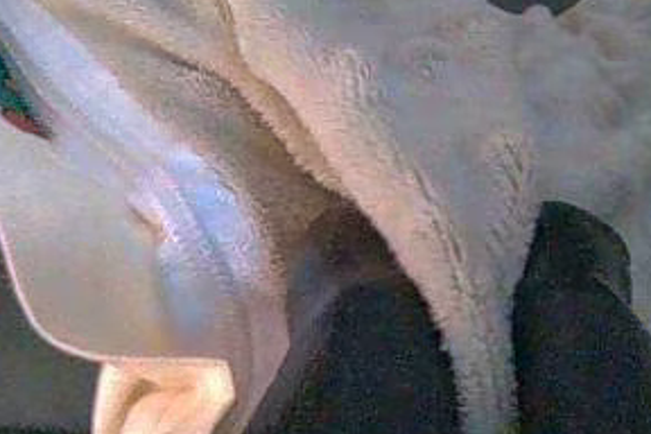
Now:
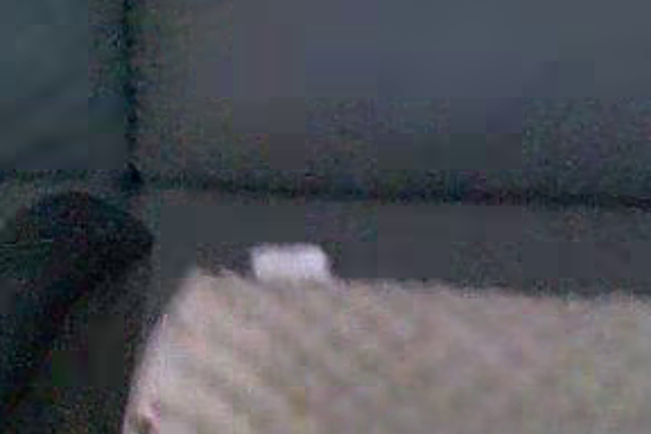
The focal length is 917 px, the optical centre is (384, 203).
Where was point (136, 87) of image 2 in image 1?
out of view
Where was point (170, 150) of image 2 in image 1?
out of view
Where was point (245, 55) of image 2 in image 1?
out of view
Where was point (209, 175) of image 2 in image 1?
hidden
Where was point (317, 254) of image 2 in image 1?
hidden
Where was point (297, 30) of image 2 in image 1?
out of view
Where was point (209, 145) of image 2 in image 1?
hidden
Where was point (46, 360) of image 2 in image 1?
on the gripper
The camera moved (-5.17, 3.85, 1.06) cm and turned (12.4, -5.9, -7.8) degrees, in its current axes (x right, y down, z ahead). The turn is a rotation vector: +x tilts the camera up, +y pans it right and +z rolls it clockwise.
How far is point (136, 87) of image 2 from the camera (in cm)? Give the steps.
Same point in image 1: out of view, so can't triangulate
Depth by eye ~ 62.1 cm
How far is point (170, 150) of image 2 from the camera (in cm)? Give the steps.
Same point in image 1: out of view, so can't triangulate
Depth by eye ~ 62.6 cm
